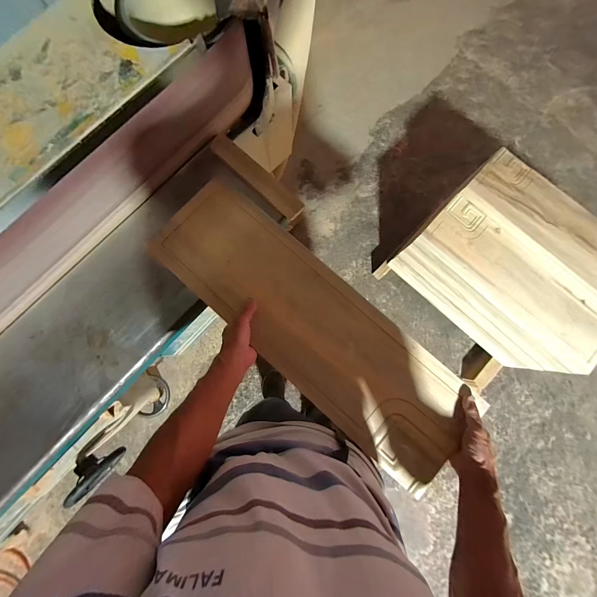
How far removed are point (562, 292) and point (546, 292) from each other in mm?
56

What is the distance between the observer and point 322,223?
1464mm

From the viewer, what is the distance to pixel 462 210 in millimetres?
981

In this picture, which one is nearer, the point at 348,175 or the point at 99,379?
the point at 99,379

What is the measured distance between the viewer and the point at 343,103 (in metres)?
1.67

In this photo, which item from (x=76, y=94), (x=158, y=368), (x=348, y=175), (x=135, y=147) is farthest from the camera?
(x=348, y=175)

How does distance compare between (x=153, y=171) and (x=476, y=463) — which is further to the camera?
(x=153, y=171)

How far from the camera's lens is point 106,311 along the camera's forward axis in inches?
22.00

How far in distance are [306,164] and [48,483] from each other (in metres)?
1.54

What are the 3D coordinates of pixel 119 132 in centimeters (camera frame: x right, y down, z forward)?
(-30.4, -28.1, 46.0)

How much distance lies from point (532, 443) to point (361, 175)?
1528mm

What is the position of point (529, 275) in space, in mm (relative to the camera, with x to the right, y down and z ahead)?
(781, -79, 916)

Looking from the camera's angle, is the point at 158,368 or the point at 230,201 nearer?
the point at 230,201

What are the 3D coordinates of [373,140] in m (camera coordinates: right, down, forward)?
(0.428, -0.896, 1.539)

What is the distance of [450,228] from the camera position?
98.0 centimetres

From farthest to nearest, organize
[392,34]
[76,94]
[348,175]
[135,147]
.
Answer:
[392,34]
[348,175]
[135,147]
[76,94]

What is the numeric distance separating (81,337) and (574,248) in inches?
56.22

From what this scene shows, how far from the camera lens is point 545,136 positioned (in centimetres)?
146.2

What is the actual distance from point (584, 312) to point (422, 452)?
2.832 ft

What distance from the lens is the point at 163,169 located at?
22.85 inches

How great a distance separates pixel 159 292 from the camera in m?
0.57

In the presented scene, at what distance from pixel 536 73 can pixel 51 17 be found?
6.968ft

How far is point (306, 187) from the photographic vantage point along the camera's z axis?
4.838 feet
